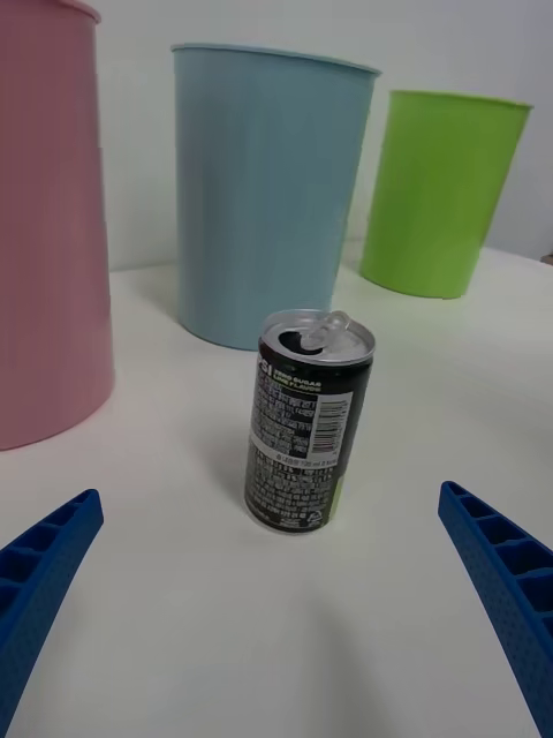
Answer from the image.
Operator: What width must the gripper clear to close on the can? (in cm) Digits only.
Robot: 4.8
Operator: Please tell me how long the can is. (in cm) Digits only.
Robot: 11.2
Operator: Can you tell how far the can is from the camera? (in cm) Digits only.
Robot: 18.8
